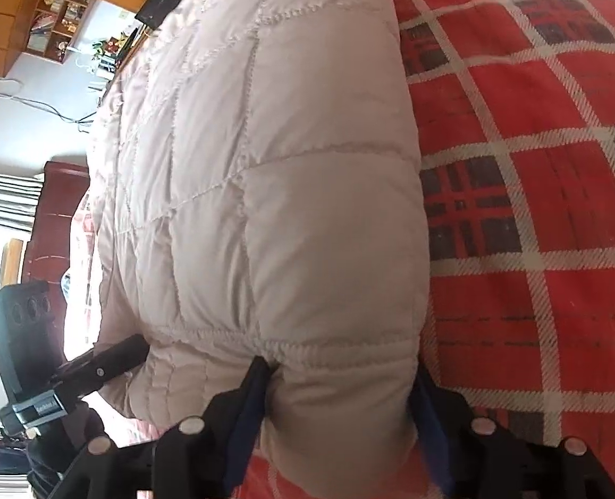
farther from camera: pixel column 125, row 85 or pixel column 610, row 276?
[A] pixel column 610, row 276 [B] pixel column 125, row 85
B
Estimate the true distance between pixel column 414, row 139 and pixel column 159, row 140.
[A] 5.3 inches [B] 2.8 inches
A
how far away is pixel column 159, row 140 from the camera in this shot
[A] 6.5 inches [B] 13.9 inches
A
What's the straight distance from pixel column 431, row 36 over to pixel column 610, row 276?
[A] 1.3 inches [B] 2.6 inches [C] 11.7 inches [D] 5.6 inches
D
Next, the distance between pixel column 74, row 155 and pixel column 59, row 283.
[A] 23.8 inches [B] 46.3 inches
B
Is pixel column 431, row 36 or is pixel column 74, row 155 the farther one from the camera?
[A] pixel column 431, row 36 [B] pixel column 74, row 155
B
